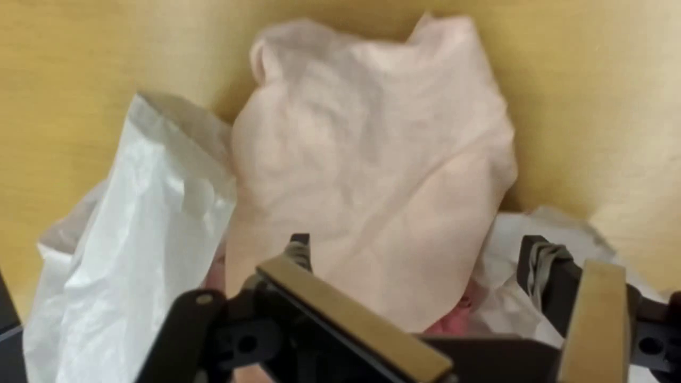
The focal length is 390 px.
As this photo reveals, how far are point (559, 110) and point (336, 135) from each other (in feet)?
0.47

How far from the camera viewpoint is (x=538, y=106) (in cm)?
25.1

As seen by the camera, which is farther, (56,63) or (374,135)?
(56,63)

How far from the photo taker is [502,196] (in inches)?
10.50

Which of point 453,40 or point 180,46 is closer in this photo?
point 453,40

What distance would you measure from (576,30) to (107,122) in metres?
0.37

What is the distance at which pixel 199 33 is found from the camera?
295 millimetres

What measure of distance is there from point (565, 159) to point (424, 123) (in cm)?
9.7

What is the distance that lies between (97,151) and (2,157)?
4.92 inches

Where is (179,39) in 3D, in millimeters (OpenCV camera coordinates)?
(-125, -119, 301)

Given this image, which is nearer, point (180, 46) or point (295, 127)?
point (295, 127)

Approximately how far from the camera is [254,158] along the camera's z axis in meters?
0.25

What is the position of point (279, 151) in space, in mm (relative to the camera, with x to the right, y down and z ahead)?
(-40, -27, 252)

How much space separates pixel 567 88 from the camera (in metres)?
0.24

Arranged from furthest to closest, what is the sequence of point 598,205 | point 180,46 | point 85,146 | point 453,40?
point 85,146, point 180,46, point 598,205, point 453,40

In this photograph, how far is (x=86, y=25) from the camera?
319 millimetres

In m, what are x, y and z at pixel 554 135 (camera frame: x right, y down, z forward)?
(0.138, -0.038, 0.255)

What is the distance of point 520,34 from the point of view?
0.24m

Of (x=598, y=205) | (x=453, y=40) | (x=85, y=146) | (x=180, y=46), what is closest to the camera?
(x=453, y=40)

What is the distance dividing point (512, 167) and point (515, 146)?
1.9 cm

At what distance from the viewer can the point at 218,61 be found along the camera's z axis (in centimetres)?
30.0

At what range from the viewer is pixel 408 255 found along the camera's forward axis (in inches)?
10.54

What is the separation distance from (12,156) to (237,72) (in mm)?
281
